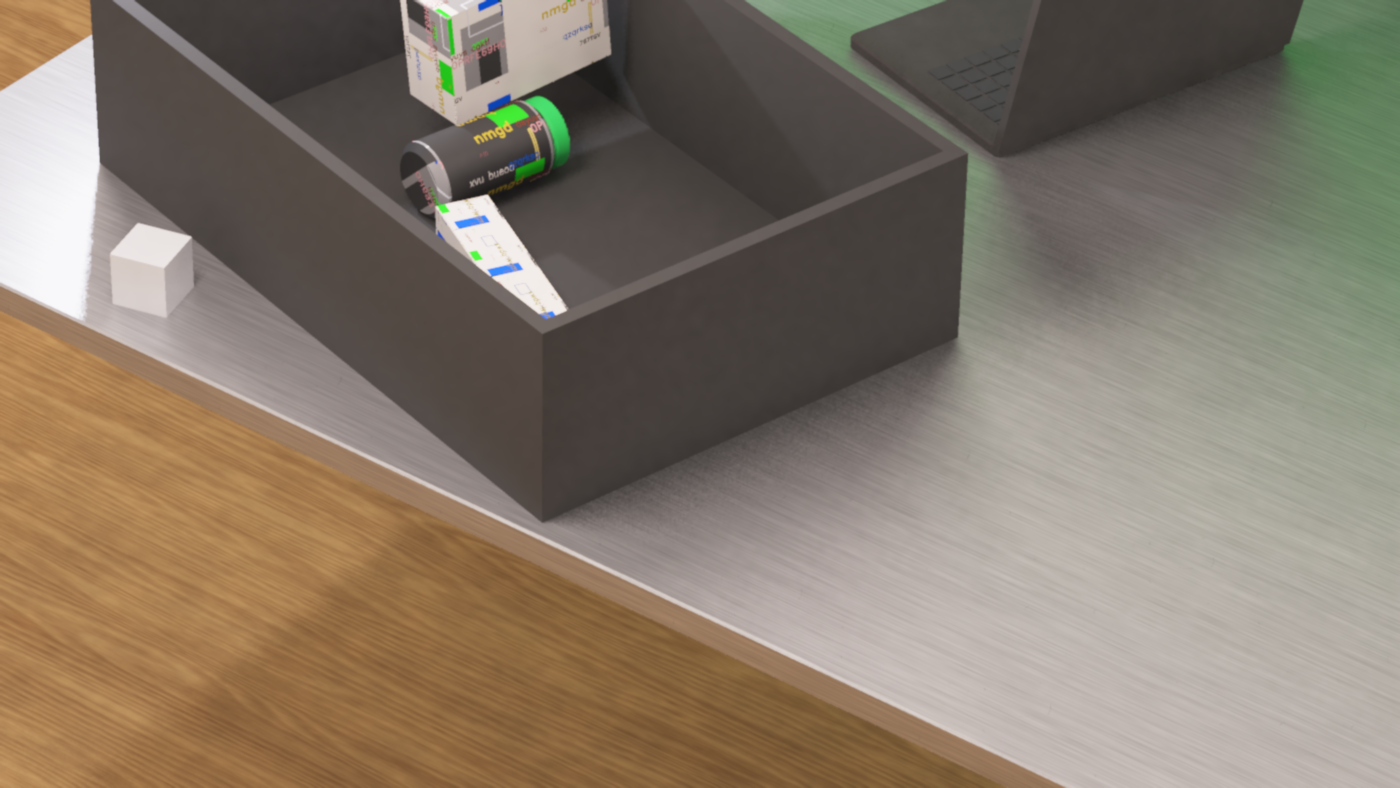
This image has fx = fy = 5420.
farthest of the spot at (x=82, y=16) and the laptop @ (x=1065, y=58)	the spot at (x=82, y=16)
estimated depth of the spot at (x=165, y=433)	17 feet
the cube @ (x=152, y=270) camera range	14 feet
the jar @ (x=485, y=154) camera depth	14 feet
